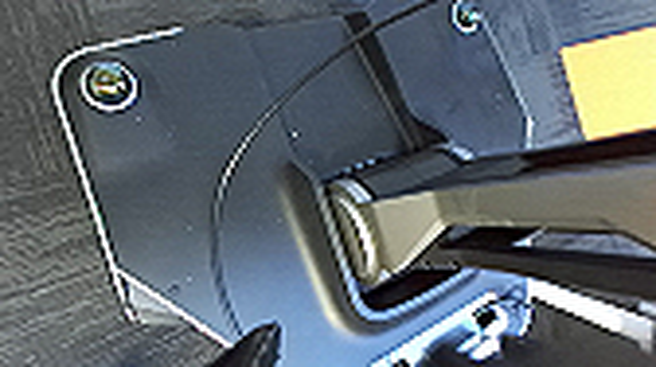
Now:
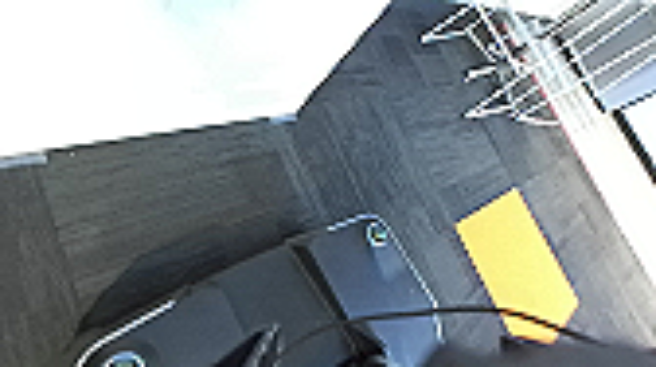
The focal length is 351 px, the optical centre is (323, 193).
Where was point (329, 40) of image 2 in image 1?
out of view
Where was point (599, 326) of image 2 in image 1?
out of view
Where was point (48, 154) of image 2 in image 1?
out of view
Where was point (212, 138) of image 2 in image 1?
out of view
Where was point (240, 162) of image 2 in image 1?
out of view
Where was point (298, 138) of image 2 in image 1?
out of view
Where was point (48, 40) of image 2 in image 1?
out of view
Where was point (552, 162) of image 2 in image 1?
out of view
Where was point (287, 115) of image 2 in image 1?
out of view
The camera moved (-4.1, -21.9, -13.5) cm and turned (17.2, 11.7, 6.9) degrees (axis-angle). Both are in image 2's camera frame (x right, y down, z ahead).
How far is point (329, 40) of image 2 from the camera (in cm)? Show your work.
Same point in image 1: out of view, so can't triangulate
Depth by eye ≈ 88.7 cm
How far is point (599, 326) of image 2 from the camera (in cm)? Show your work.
Same point in image 1: out of view, so can't triangulate
Depth by eye ≈ 169.9 cm
